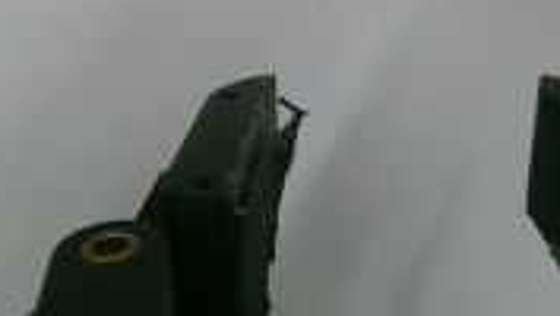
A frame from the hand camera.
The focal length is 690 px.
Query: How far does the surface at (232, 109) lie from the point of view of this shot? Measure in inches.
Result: 3.7in
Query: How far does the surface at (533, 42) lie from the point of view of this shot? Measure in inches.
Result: 7.9in
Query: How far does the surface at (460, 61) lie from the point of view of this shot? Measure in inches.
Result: 7.8in
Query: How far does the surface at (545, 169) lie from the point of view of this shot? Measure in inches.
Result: 3.8in
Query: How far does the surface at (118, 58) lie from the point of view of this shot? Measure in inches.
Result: 7.9in
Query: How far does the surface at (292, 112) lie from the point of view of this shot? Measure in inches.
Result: 7.4in
